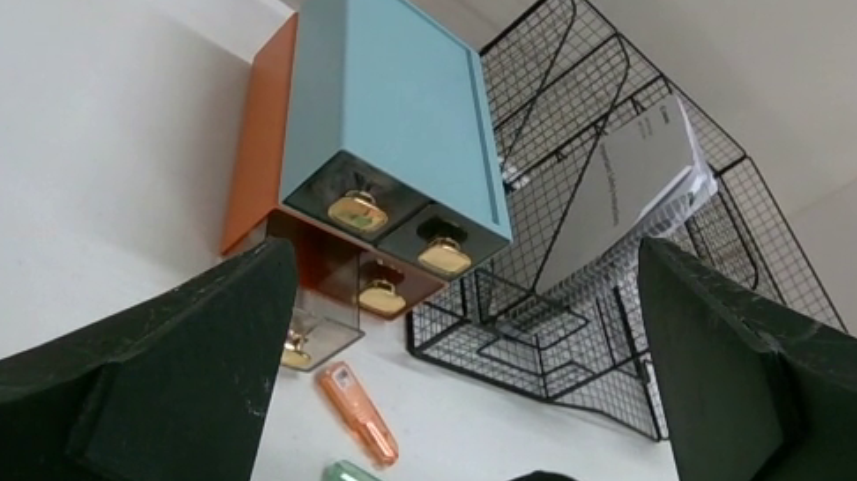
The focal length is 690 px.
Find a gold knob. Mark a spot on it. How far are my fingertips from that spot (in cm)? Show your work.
Where the fingertips would meet: at (460, 252), depth ≈ 14.9 cm
Gold knob: at (355, 210), depth ≈ 45.9 cm
Ahead = object depth - fingertip depth = 45.9 - 14.9 = 31.0 cm
Right of the fingertips ≈ -8.2 cm
Down from the fingertips ≈ 0.6 cm
Total distance = sqrt(ahead^2 + right^2 + down^2) = sqrt(31.0^2 + (-8.2)^2 + 0.6^2) = 32.1 cm
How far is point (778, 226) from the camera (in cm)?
111.0
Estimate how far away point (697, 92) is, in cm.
91.2
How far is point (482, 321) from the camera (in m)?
0.69
